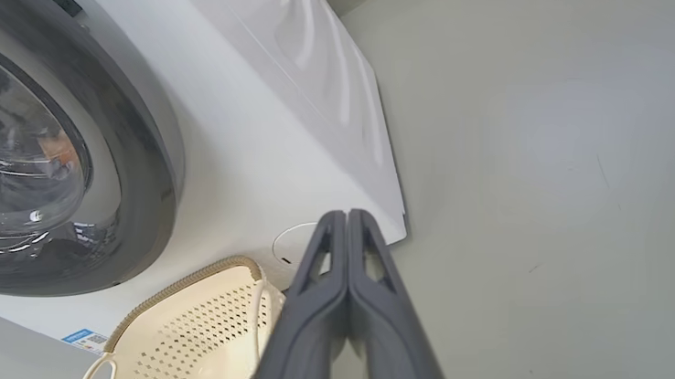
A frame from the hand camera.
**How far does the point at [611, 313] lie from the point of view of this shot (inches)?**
Around 14.9 inches.

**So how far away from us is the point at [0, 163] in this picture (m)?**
Around 0.499 metres.

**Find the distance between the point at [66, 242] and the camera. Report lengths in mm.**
Around 505 millimetres.

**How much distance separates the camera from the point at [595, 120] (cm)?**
Around 49.6 centimetres.

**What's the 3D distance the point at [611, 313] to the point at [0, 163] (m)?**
Around 0.640 metres.

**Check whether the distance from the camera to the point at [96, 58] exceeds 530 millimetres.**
No.

